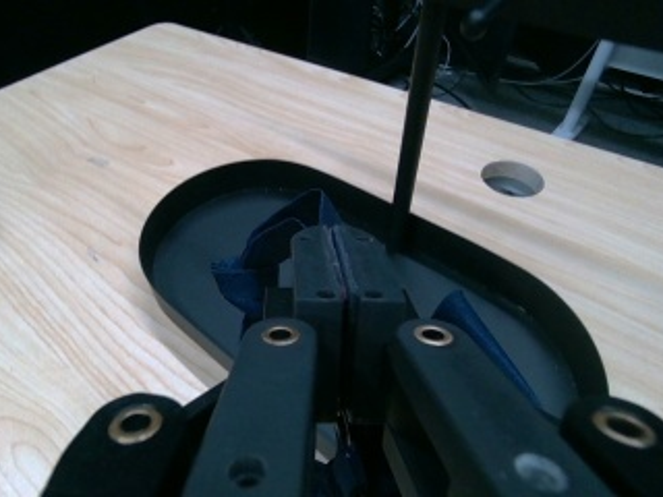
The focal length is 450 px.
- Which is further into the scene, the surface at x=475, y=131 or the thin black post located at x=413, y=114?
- The surface at x=475, y=131.
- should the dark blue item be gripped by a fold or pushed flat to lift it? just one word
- fold
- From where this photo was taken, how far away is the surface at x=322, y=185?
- 34.4 centimetres.
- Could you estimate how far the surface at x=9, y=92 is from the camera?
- 49.8 centimetres.
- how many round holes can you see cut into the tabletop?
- there is one round hole in the tabletop.
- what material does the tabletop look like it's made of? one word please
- wood
